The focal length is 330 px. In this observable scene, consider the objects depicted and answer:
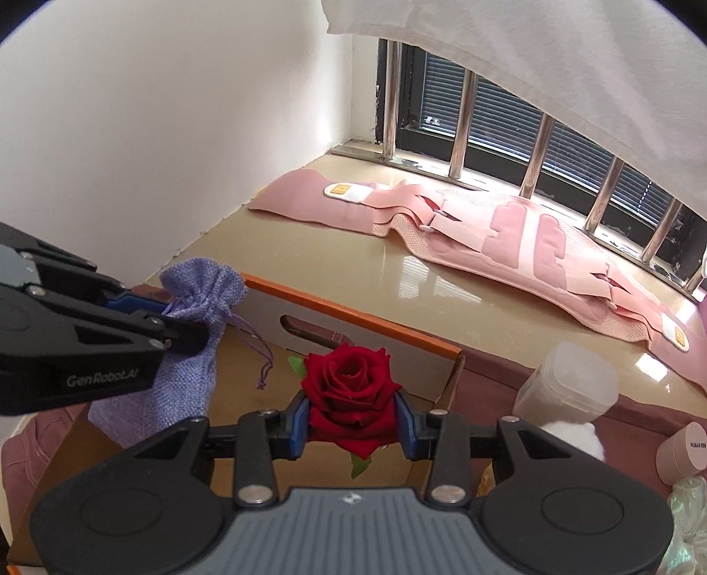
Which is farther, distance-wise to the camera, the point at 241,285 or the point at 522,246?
the point at 522,246

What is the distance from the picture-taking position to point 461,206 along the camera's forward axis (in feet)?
1.523

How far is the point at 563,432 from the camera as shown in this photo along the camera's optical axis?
13.9cm

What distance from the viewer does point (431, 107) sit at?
0.550 meters

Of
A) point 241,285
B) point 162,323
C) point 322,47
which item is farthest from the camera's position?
point 322,47

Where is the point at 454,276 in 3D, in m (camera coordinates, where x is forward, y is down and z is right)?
(0.374, -0.051, 0.119)

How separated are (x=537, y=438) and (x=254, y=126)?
51.2 cm

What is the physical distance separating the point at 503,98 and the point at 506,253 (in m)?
0.339

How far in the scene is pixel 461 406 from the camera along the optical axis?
264 millimetres

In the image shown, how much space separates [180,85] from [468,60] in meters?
0.363

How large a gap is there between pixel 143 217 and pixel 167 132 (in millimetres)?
107

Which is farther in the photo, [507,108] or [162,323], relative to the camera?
[507,108]

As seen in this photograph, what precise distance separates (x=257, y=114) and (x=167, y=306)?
15.40 inches

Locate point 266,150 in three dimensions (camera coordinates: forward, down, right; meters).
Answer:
(0.468, -0.272, -0.140)

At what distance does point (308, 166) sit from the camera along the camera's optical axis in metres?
0.570

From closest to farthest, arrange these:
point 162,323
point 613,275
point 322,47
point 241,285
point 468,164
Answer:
point 162,323 → point 241,285 → point 613,275 → point 322,47 → point 468,164

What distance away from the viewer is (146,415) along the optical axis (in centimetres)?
15.0

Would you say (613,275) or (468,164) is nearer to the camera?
(613,275)

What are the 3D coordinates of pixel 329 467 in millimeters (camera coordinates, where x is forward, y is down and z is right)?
(229, 111, -18)

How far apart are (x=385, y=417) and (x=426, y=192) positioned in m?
0.406

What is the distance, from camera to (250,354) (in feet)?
0.955

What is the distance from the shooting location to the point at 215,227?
1.447 feet

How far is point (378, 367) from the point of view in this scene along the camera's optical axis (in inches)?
5.51
